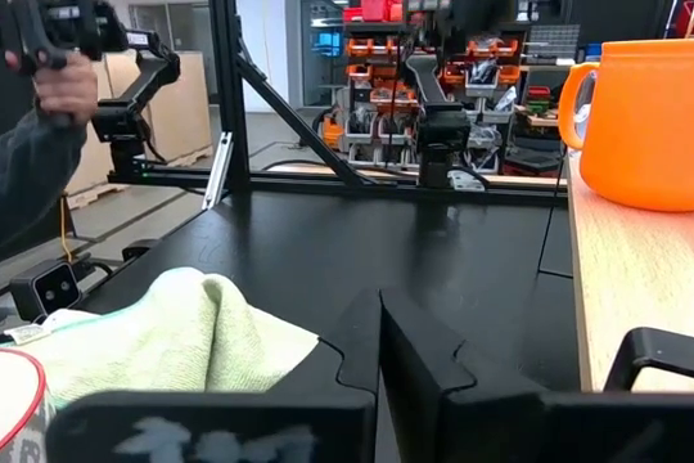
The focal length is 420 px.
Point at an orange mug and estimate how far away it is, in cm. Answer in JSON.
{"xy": [663, 145], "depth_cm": 22.2}
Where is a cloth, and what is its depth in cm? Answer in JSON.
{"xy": [193, 341], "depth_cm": 25.9}
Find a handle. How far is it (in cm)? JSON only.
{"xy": [581, 70], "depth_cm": 28.4}
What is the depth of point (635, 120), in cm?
22.6
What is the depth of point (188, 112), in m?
3.556
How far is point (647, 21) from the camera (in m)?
3.126
